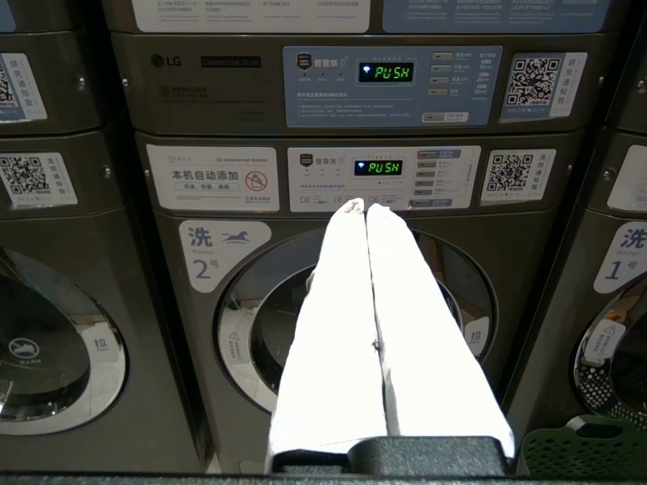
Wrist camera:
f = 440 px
1. what is distance of the laundry basket near (607,457) to the camera
Give it in cm. Round it.
101
2. Please compare the spot at (634,136) and the spot at (83,366) and say which is nearer to the camera.
spot at (634,136)
3. distance from camera to the spot at (490,139) in cm? Round it.
64
4. Give the depth of the spot at (122,409) relative to the camera. Give it in cm. Round it.
98
5. For this image, determine the depth of the spot at (91,417). Give it in cm. Round it.
97
